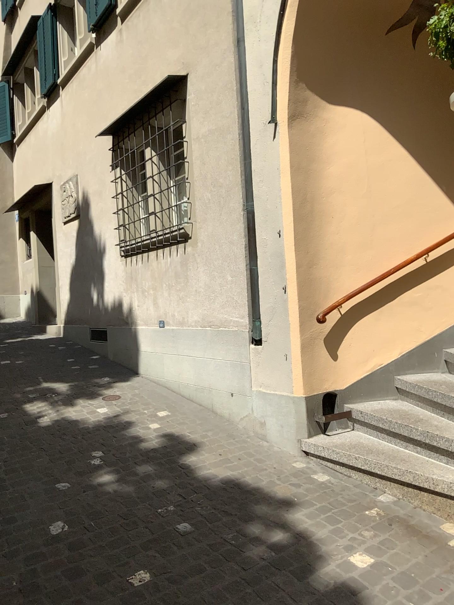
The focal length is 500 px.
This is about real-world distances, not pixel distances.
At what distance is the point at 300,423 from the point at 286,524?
1053mm

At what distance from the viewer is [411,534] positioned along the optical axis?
2600mm

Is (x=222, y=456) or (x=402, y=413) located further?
(x=222, y=456)

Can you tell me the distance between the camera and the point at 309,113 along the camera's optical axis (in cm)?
379

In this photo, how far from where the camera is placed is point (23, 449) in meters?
3.76

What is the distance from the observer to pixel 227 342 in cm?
429

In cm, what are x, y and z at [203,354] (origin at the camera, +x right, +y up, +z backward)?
(-22, -49, -460)

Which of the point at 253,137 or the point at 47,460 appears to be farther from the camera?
the point at 253,137

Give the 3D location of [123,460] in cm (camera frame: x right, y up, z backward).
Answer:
(-73, -112, -353)

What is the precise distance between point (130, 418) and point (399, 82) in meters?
3.50

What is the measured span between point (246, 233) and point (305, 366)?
1.14 meters

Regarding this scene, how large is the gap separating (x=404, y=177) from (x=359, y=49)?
103cm

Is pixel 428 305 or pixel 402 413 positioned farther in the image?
pixel 428 305

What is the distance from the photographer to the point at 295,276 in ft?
12.1

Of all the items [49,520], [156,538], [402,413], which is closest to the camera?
[156,538]

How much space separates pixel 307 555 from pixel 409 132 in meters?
3.12

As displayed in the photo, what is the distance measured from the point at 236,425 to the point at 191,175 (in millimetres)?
2297

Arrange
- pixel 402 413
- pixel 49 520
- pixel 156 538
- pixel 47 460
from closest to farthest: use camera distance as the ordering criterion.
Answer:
pixel 156 538
pixel 49 520
pixel 402 413
pixel 47 460

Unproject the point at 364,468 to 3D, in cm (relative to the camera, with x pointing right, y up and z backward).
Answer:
(85, -105, -316)

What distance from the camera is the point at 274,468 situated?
341cm

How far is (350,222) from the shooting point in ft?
12.7

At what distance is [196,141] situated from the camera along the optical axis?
4.61 metres

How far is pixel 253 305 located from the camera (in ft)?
13.0
